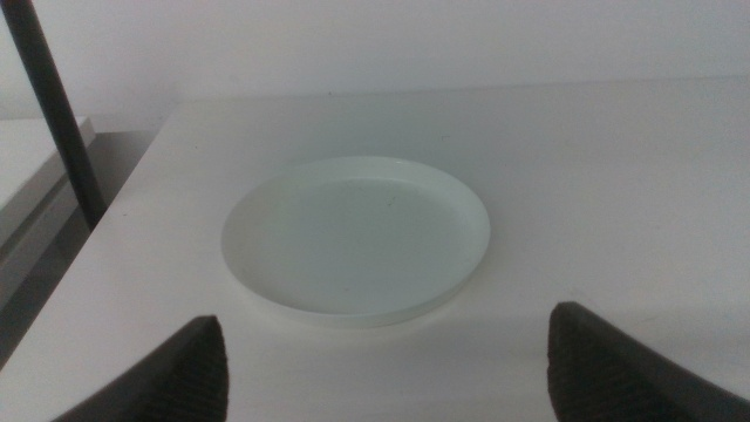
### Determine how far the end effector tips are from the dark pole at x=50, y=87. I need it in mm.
I estimate 362 mm.

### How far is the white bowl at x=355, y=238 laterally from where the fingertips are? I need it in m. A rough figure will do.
From here, 0.02 m to the left.

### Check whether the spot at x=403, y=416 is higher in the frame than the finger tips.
No.

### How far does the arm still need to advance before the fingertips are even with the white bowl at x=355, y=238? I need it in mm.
The white bowl at x=355, y=238 is 256 mm ahead.

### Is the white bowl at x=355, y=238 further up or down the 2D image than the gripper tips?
In the 2D image, the white bowl at x=355, y=238 appears further up.

